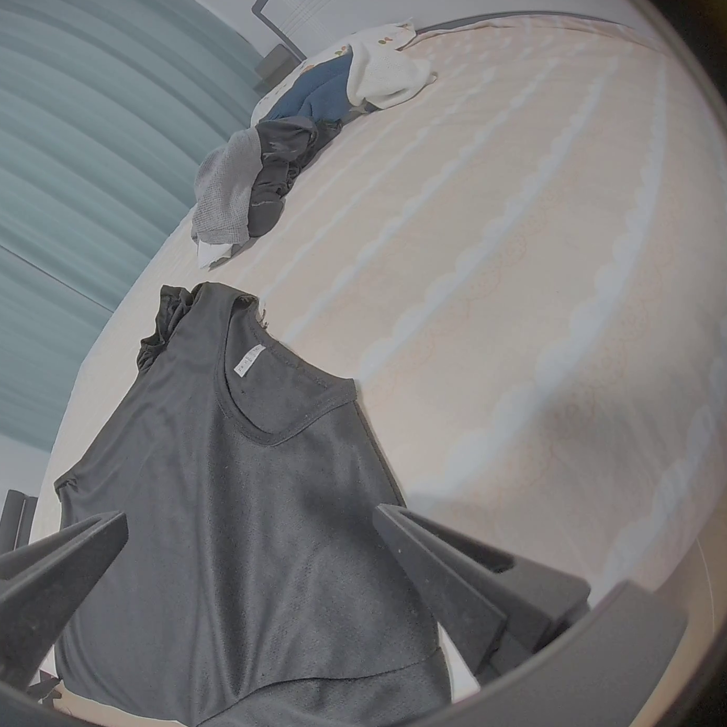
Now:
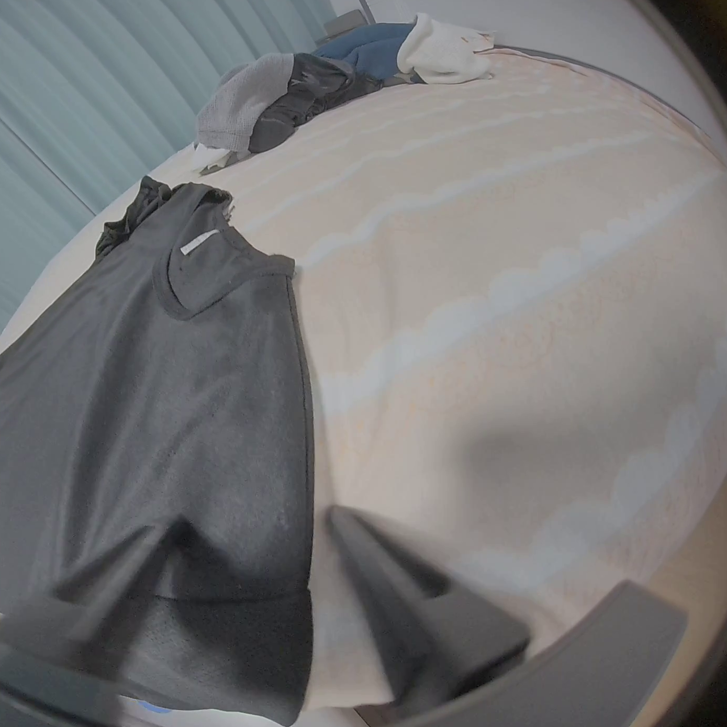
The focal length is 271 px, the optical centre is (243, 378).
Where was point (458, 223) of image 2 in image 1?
[485, 311]
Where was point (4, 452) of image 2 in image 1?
[113, 576]
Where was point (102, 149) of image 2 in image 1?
[99, 250]
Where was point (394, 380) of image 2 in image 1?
[468, 487]
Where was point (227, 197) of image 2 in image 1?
[253, 299]
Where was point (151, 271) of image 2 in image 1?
[214, 396]
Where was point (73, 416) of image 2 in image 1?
[187, 545]
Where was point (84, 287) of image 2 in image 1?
[139, 404]
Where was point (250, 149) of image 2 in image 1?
[251, 236]
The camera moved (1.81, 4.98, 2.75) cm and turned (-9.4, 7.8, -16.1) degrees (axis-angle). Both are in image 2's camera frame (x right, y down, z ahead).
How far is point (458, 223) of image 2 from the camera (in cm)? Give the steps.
Match in image 1: (485, 311)
Lens distortion: too large to triangulate
Estimated depth: about 9.0 cm
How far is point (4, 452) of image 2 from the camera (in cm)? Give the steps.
Match in image 1: (113, 576)
Lens distortion: too large to triangulate
Estimated depth: about 21.6 cm
